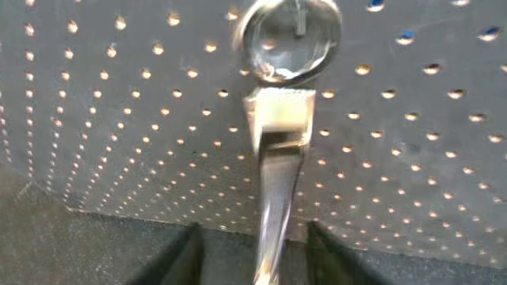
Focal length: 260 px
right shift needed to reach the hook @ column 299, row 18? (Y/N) Y
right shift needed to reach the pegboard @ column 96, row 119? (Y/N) N
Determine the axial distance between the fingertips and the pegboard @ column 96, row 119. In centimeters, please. about 8.8cm
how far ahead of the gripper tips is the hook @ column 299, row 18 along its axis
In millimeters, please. about 42mm
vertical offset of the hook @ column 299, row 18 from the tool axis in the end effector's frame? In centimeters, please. 7.4cm up
